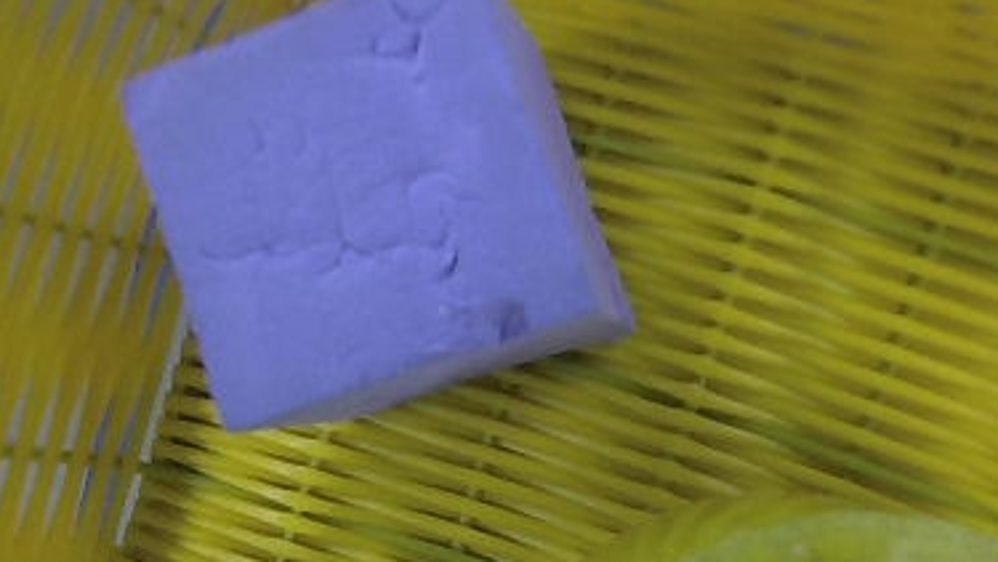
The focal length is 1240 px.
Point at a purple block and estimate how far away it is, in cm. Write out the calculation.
Location: (379, 222)
Opposite edges: (309, 10), (434, 386)
Size in the image = sqrt((434 - 309)^2 + (386 - 10)^2) = 396 px
True size: about 5.9 cm
Distance = focal length * true size / size in the image = 1240 * 5.9 / 396 = 18.5 cm
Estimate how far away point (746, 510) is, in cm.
16.2
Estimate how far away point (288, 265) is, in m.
0.183
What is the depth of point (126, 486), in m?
0.235
